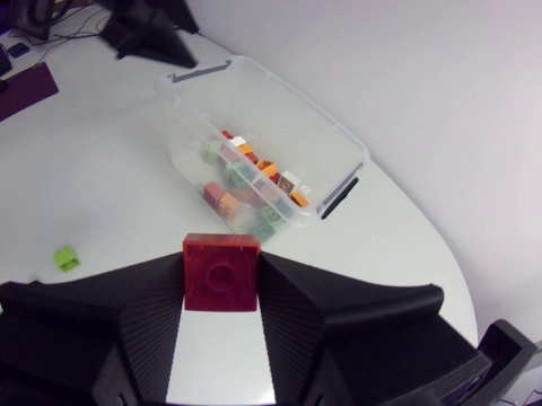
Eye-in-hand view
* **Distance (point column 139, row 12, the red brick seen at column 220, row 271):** 20.7cm
